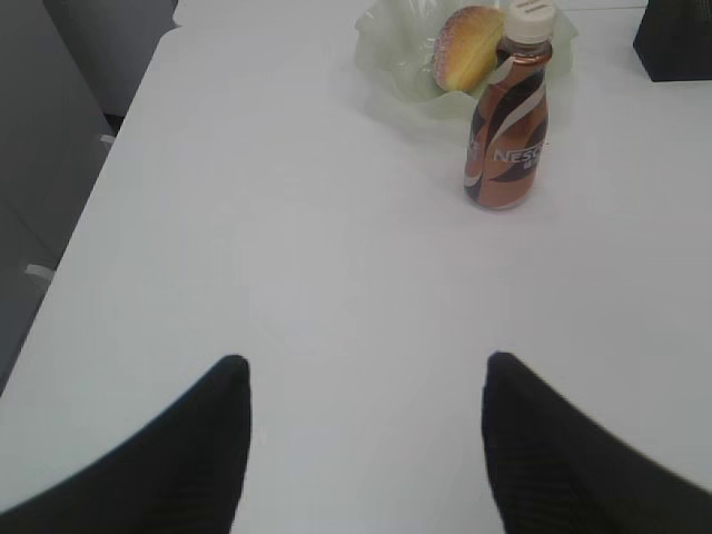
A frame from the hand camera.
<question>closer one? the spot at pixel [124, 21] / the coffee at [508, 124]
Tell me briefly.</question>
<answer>I'd say the coffee at [508, 124].</answer>
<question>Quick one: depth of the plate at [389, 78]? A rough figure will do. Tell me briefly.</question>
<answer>I'd say 21 inches.</answer>
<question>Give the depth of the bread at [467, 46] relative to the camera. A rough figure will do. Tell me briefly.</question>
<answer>21 inches.</answer>
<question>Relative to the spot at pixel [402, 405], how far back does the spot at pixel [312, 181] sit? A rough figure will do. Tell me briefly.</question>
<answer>by 6 inches</answer>
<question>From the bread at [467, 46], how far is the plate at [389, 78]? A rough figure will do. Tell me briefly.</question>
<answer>Somewhere around 3 inches.</answer>
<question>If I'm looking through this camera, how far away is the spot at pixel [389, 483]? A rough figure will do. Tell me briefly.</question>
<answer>13 inches from the camera.</answer>
